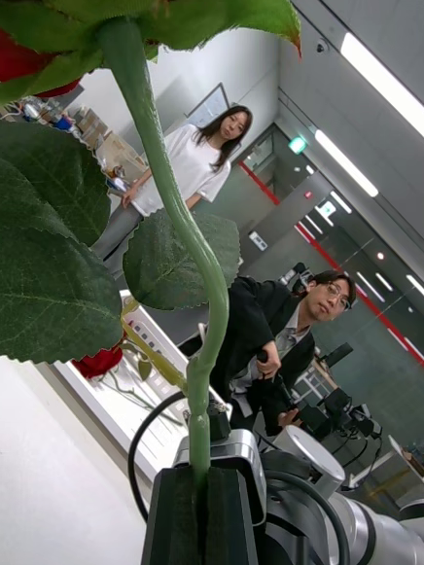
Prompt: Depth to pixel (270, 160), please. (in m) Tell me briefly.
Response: Close to 5.68 m.

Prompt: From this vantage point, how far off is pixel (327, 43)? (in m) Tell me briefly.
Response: 3.42 m from the camera.

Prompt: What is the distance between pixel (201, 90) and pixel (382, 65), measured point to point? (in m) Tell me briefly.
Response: They're about 1.57 m apart.

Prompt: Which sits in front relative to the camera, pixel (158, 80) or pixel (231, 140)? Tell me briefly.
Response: That's pixel (231, 140).

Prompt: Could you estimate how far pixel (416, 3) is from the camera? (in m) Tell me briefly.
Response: Looks like 2.40 m.

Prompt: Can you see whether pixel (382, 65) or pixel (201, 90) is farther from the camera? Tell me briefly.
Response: Pixel (201, 90).

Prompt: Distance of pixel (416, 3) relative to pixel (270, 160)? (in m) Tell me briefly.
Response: Straight line: 3.30 m.

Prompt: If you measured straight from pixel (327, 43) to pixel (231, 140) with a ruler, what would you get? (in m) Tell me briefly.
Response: Around 1.94 m.

